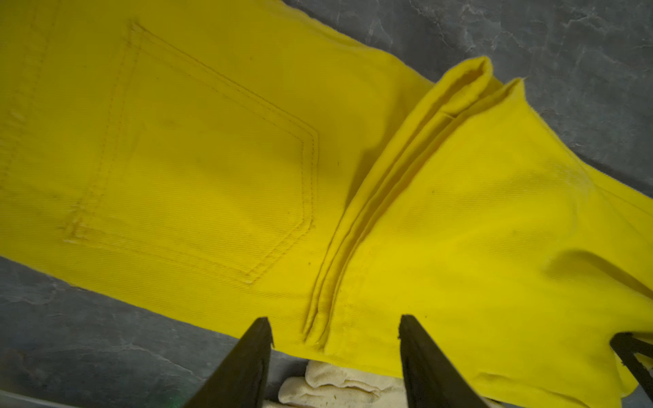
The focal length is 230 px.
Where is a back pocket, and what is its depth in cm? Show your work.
Location: (200, 194)
Opposite edges: (177, 263), (234, 83)
Size in the image = √((234 − 177)² + (263 − 83)²) = 189 px
Real size ≈ 12.0 cm
Depth = focal length × real size / size in the image = 230 × 12.0 / 189 = 14.6 cm
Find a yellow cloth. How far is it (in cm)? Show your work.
Location: (239, 170)
Opposite edges: (276, 347), (360, 44)
Size in the image = √((360 − 276)² + (347 − 44)²) = 314 px
Real size ≈ 21.6 cm
Depth = focal length × real size / size in the image = 230 × 21.6 / 314 = 15.8 cm
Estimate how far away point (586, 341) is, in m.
0.22
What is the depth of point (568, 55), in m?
0.18
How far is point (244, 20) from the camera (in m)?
0.13
